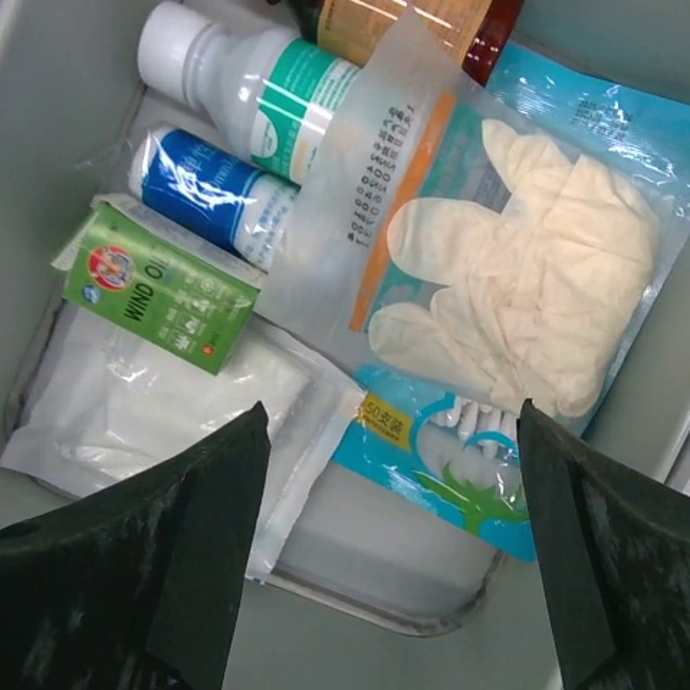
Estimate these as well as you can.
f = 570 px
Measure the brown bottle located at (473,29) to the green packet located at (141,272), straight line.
around 13.1 centimeters
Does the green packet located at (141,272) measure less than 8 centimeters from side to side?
yes
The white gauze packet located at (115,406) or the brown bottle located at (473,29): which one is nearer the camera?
the brown bottle
